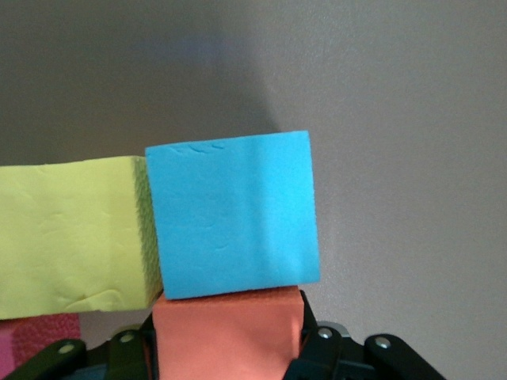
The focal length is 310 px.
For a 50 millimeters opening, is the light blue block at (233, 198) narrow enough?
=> No
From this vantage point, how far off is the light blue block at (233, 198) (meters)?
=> The light blue block at (233, 198) sits about 0.11 meters away.
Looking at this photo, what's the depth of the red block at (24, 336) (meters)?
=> Estimated at 0.12 meters.
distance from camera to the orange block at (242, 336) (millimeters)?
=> It's 118 millimeters away.
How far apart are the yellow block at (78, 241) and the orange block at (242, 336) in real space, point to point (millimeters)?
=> The distance is about 72 millimeters.
